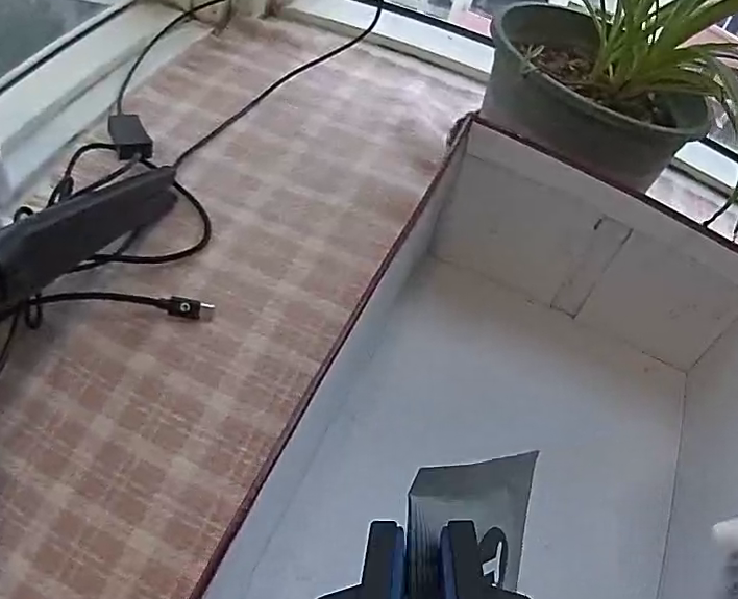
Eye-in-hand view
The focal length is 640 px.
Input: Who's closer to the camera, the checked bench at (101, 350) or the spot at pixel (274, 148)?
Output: The nearer one is the checked bench at (101, 350).
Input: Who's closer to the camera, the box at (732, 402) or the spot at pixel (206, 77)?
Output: The nearer one is the box at (732, 402).
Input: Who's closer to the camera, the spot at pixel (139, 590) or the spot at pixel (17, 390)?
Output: The nearer one is the spot at pixel (139, 590).
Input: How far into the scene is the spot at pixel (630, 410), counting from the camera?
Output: I'd say 333 millimeters.
